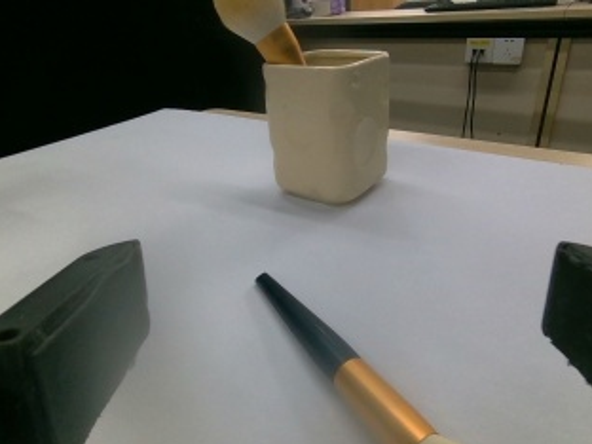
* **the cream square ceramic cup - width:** 95 mm
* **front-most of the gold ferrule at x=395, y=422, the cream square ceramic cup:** the gold ferrule
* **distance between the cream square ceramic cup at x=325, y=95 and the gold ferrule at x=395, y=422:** 216 mm
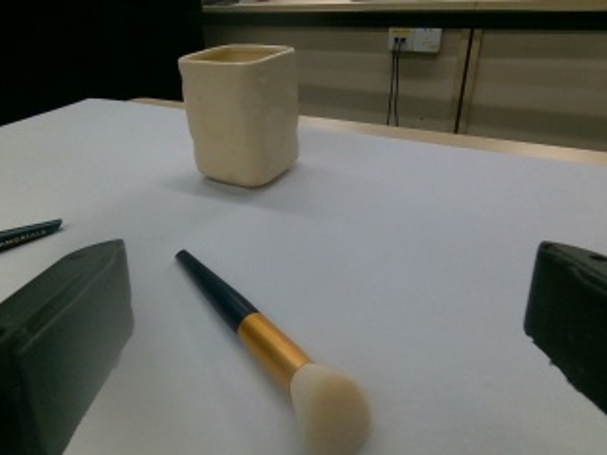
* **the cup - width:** 96 mm
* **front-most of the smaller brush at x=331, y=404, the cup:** the smaller brush
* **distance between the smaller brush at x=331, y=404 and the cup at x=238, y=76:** 245 mm
